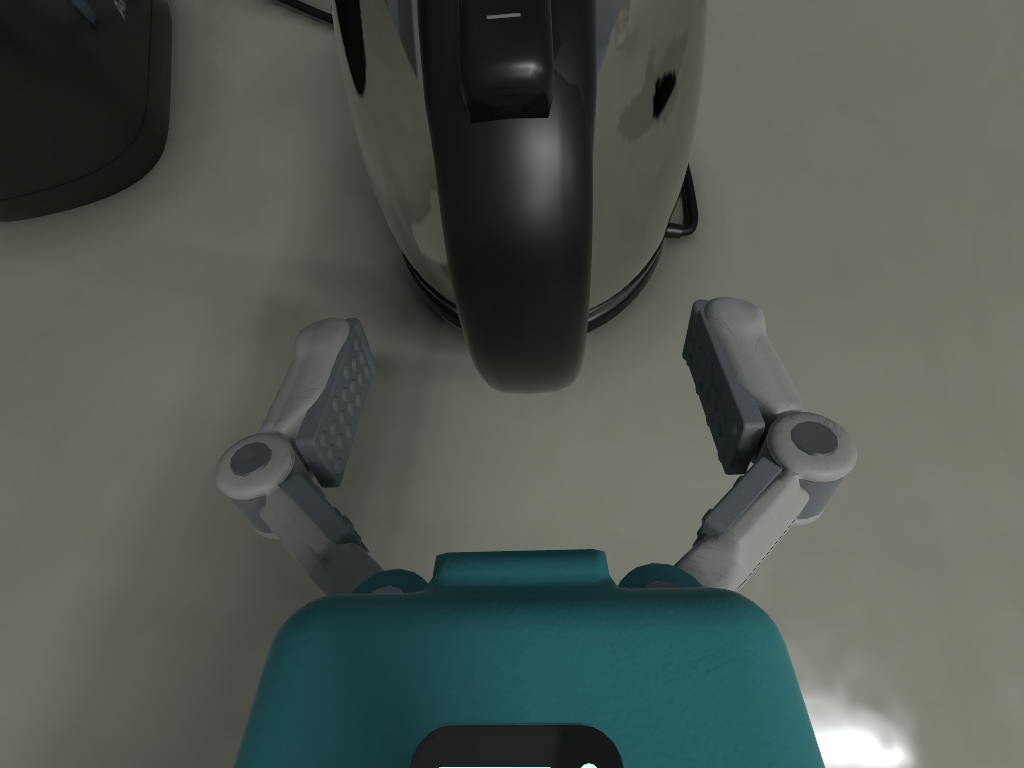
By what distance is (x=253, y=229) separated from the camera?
0.343m

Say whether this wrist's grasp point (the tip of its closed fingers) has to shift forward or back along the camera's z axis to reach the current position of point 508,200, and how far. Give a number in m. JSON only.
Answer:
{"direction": "back", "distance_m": 0.021}

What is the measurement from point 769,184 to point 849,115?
0.070m

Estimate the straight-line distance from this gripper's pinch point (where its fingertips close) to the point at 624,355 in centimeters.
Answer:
19.6

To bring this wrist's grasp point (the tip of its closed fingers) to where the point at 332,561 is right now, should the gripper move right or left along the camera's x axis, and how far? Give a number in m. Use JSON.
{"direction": "left", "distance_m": 0.030}

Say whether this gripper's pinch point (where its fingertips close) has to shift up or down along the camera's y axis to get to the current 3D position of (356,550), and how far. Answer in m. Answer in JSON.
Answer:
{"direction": "down", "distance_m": 0.037}

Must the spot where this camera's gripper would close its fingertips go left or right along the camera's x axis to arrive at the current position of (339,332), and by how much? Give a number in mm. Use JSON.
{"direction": "left", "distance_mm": 39}

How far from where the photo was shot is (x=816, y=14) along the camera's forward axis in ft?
1.154

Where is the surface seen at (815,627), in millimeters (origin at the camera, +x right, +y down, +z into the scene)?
(150, 120, 265)

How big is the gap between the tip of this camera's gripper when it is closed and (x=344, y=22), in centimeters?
11.8

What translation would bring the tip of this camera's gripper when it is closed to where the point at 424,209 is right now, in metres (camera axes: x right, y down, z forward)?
(-0.036, -0.055, 0.084)

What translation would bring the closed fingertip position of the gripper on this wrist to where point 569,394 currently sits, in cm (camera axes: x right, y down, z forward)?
(2.9, 1.7, 18.3)

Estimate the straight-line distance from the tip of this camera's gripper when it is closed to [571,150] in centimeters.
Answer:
3.9

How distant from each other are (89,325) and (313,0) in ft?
0.892

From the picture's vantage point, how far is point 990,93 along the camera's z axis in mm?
329

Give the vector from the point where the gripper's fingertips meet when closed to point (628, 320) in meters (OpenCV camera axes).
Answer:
(0.064, -0.025, 0.191)

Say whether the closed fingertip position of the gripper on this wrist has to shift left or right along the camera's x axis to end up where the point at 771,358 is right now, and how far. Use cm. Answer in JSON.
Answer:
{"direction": "right", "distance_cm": 4.5}

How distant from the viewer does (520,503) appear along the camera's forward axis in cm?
29.0

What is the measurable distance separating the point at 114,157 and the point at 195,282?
3.65 inches

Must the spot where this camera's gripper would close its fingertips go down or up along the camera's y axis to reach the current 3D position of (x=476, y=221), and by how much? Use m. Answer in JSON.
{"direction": "up", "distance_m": 0.019}
